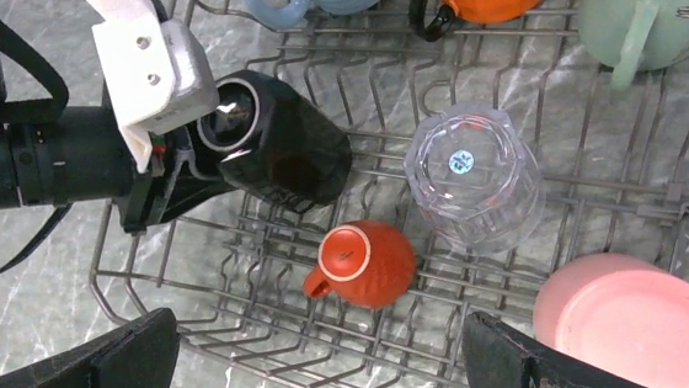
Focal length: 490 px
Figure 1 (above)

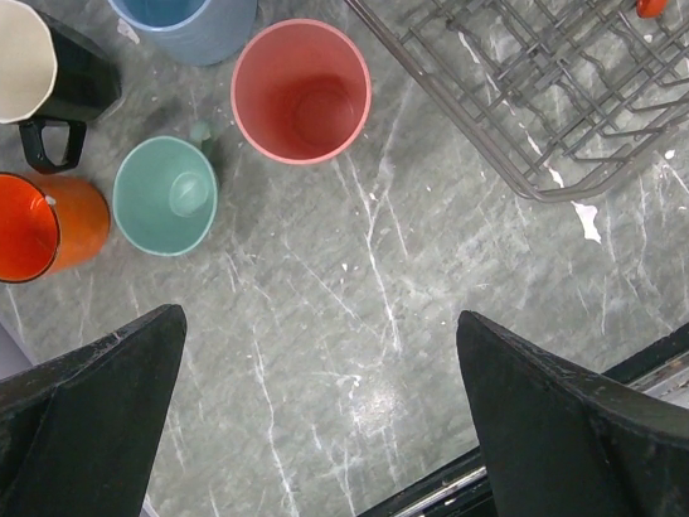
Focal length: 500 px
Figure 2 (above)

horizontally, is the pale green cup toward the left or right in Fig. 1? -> Right
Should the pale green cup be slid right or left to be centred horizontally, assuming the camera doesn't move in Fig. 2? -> Right
